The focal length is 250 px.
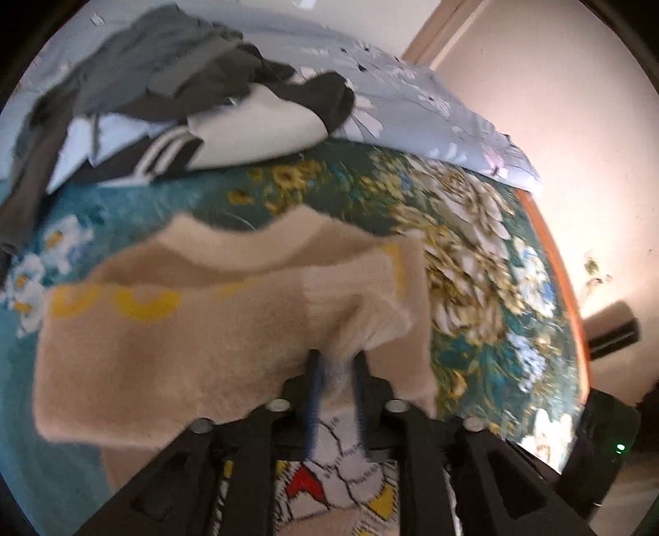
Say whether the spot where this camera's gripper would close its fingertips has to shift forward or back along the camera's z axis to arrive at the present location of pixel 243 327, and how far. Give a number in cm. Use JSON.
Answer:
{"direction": "forward", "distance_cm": 2.2}

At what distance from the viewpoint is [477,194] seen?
1.515 ft

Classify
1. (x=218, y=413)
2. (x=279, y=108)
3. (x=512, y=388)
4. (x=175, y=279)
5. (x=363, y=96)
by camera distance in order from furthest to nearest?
(x=363, y=96) → (x=512, y=388) → (x=279, y=108) → (x=175, y=279) → (x=218, y=413)

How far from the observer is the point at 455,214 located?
392 mm

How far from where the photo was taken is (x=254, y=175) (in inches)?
10.57

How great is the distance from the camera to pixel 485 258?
0.375m

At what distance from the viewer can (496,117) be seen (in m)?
1.316

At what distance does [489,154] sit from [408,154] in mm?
259

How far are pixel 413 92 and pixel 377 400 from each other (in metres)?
0.656

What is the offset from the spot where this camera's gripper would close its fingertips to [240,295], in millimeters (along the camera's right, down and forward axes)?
(-61, -29, 31)

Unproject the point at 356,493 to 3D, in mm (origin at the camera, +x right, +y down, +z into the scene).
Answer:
(20, 170, 157)

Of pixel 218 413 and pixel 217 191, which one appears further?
pixel 217 191

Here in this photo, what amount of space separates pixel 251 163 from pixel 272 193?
56 mm

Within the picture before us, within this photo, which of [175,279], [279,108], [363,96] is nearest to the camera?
[175,279]

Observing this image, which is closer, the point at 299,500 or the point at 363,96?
the point at 299,500

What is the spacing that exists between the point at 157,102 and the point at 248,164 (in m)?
0.143

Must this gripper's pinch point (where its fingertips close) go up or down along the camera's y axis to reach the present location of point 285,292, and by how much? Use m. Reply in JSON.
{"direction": "up", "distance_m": 0.031}

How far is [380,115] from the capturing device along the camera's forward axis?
35.2 centimetres

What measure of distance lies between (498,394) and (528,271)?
31.5cm

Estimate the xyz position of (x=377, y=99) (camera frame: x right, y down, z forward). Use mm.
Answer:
(84, -350, 373)

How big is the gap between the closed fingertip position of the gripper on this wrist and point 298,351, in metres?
0.033

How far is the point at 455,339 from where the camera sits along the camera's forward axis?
0.276 m

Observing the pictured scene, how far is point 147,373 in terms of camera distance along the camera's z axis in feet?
0.409

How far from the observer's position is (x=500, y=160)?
1.614 ft

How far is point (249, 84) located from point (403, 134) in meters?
0.268

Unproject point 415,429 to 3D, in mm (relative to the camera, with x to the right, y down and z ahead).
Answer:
(25, 43, 65)

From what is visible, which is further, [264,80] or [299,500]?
[264,80]
